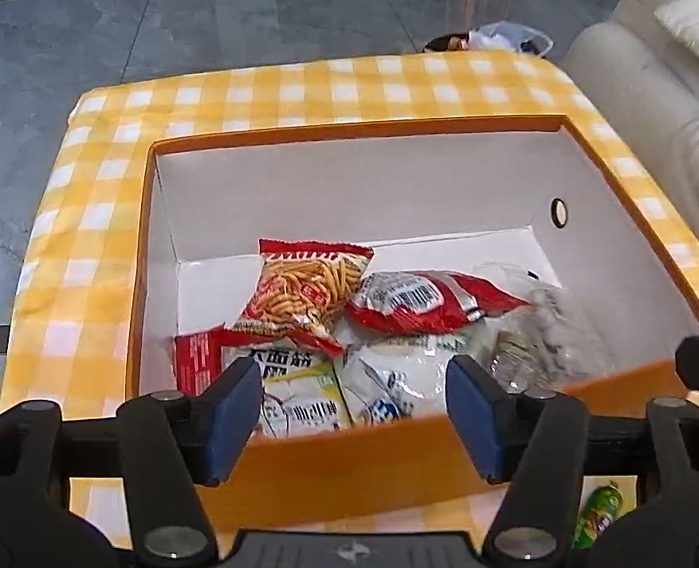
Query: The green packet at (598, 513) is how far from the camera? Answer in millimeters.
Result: The depth is 296 millimeters.
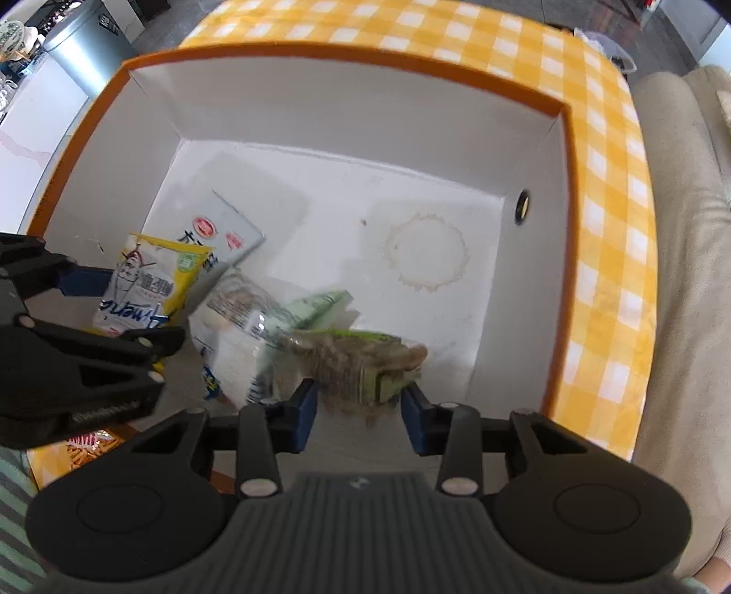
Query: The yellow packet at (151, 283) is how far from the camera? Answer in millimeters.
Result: The depth is 177 millimeters.
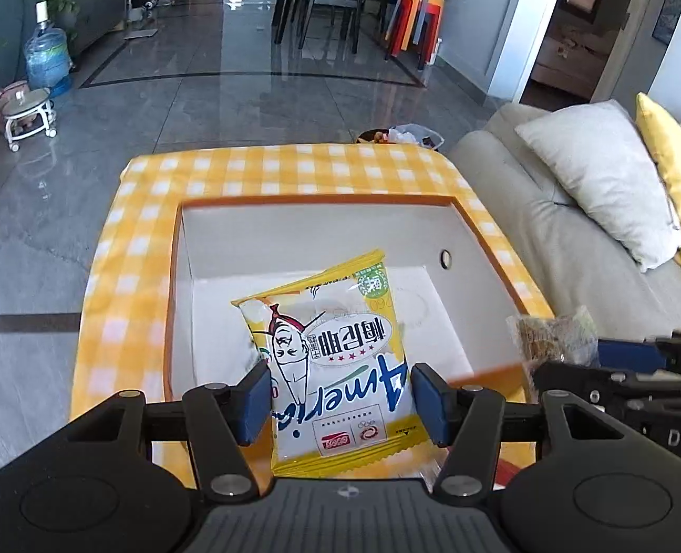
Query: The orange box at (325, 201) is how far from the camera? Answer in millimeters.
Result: The depth is 374 millimeters.
